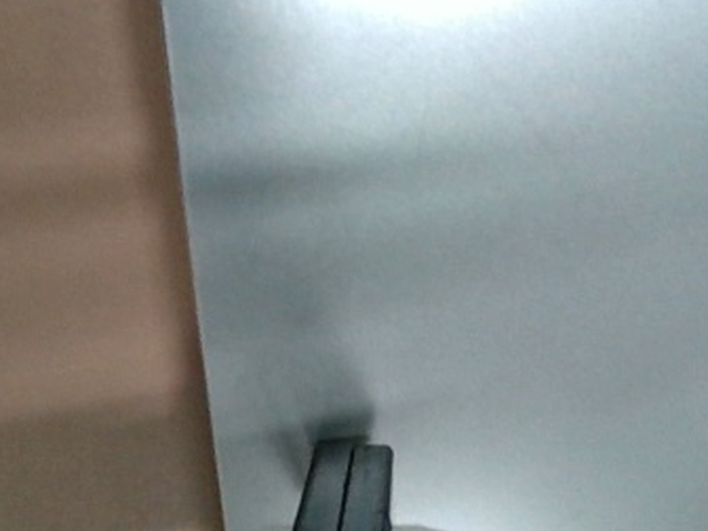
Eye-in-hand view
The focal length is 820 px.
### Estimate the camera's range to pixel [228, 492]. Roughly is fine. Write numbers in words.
Seventeen centimetres

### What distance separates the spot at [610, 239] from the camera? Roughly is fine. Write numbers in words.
Seventeen centimetres

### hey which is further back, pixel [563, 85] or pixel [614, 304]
Pixel [614, 304]

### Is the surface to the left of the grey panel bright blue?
No, the surface to the left of the panel is brown.

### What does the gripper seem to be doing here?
It seems to be close to or touching a smooth grey surface, but the exact task isn't clear.

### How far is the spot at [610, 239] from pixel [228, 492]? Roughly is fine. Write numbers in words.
Nine centimetres

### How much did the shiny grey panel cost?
The photo doesn't show what the panel cost, so I can't tell.

